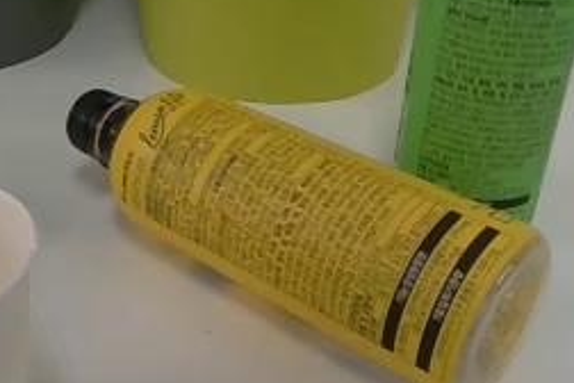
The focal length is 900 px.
estimated depth of the yellow bottle = 27.3 cm.
width of the yellow bottle in scene = 6.0 cm.
